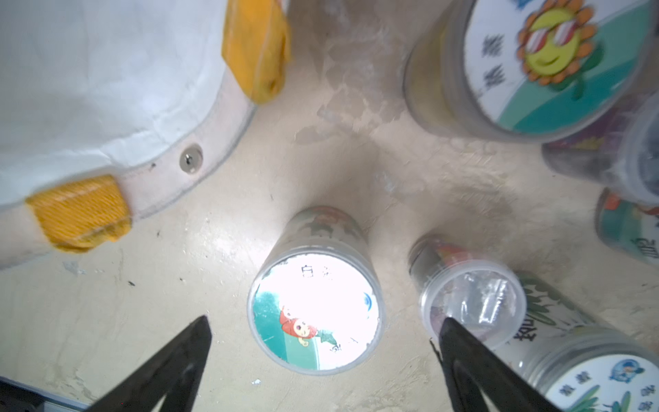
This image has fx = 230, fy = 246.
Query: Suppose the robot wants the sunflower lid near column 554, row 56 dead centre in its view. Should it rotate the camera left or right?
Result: right
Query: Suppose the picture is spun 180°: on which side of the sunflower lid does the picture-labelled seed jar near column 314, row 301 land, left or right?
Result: right
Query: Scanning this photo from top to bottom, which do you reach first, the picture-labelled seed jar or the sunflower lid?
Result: the sunflower lid
